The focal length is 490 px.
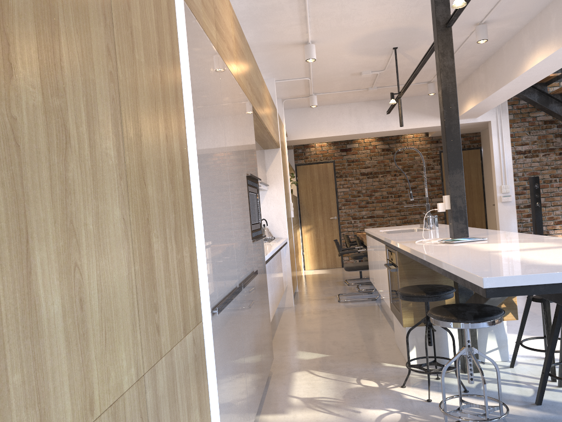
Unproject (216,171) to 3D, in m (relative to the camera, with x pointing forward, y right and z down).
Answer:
(2.12, -0.28, -0.20)

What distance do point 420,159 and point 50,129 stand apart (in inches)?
367

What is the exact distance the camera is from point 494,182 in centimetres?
781

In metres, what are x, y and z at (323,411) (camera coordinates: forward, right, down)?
(2.85, 0.25, 1.13)

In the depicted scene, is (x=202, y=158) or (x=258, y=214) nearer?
(x=202, y=158)

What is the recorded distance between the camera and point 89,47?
98 centimetres

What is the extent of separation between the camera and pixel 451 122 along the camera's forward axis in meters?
3.25

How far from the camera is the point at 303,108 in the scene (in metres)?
7.96

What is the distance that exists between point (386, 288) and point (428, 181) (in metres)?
5.72

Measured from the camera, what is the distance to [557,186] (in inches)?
301

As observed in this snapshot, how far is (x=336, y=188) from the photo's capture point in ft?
31.8

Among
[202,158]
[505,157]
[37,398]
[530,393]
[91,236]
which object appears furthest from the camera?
[505,157]

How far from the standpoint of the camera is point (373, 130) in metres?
7.87

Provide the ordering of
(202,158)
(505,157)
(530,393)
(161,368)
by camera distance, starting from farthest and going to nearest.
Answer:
(505,157)
(530,393)
(202,158)
(161,368)

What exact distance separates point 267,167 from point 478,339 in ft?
11.2

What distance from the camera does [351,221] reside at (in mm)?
9672

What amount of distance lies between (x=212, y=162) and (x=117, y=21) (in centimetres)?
95

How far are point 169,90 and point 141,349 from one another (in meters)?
0.80

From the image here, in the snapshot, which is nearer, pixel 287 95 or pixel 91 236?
pixel 91 236

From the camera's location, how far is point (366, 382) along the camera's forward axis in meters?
3.27

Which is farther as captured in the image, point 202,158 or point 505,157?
point 505,157

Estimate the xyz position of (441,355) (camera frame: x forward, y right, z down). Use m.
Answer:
(3.48, 1.15, 0.98)

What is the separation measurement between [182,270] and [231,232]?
873 millimetres
